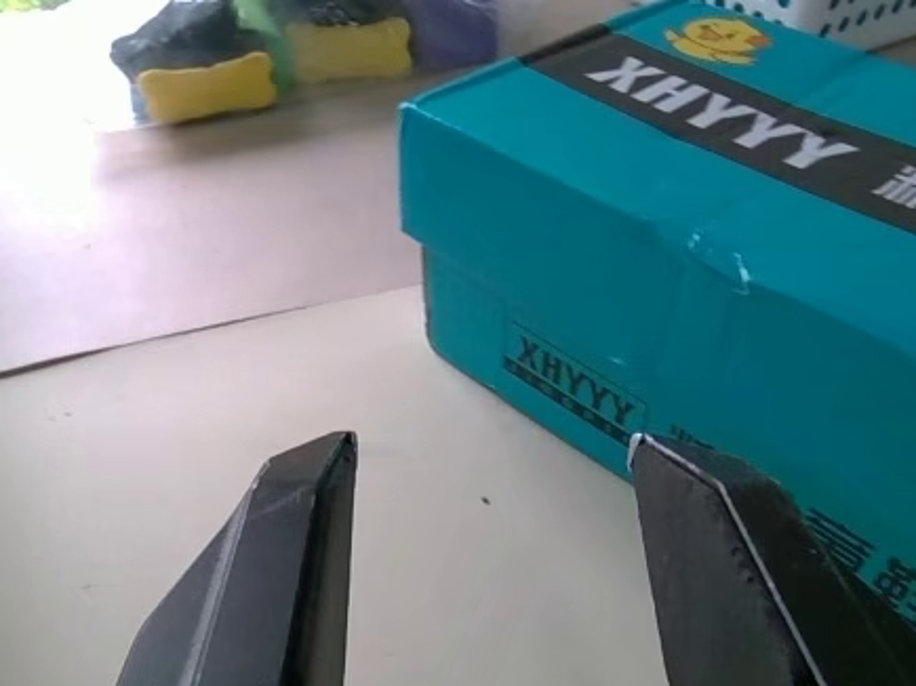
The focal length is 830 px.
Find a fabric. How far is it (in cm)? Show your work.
Location: (350, 51)
Edges: (292, 54), (408, 47)
Apparent size = sqrt((408 - 292)^2 + (54 - 47)^2) = 116 px
True size ≈ 6.0 cm
Distance from the camera = focal length * true size / apparent size = 830 * 6.0 / 116 = 42.9 cm
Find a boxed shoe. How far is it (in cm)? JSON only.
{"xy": [767, 243], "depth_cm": 18.3}
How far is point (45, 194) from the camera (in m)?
0.39
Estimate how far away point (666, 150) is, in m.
0.21
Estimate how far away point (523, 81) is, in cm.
24.3
